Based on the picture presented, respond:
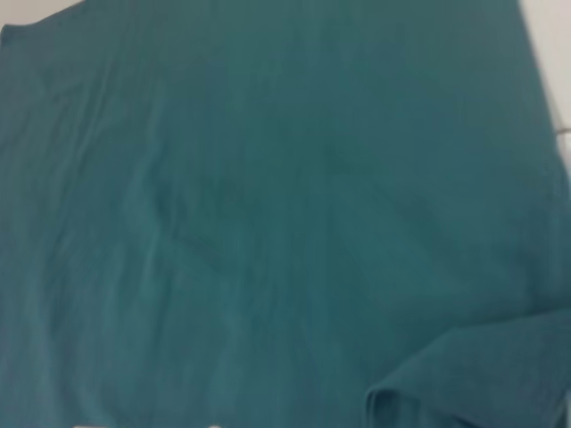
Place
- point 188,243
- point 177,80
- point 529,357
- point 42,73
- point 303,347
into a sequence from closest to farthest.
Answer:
point 529,357 < point 303,347 < point 188,243 < point 177,80 < point 42,73

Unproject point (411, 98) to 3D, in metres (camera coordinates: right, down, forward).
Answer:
(0.075, -0.073, 0.337)

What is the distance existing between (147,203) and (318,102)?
0.466ft

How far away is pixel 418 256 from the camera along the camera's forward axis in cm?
27.9

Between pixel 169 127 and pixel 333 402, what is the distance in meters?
0.258

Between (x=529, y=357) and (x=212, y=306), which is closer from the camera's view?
(x=529, y=357)

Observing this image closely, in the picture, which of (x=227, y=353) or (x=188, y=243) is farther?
(x=188, y=243)

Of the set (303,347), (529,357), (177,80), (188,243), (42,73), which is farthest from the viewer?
(42,73)

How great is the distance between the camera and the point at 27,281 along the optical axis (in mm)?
400

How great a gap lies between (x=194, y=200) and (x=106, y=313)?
0.306 ft

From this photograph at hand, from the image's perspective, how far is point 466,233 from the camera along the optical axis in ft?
0.903

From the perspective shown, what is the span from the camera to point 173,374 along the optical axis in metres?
0.306

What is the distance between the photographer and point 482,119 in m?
0.307

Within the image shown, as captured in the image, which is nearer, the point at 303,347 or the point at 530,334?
the point at 530,334

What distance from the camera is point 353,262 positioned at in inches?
11.55

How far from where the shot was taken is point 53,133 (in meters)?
0.492

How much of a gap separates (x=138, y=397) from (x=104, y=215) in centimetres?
15.1

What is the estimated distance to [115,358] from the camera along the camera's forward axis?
1.078 ft

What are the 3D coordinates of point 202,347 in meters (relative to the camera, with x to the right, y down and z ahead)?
(-0.050, 0.074, 0.307)

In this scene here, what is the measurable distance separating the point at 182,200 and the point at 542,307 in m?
0.237

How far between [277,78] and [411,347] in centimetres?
23.1

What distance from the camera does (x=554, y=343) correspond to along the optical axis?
229 millimetres

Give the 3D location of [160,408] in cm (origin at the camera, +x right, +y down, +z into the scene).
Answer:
(-7.1, 10.5, 29.8)
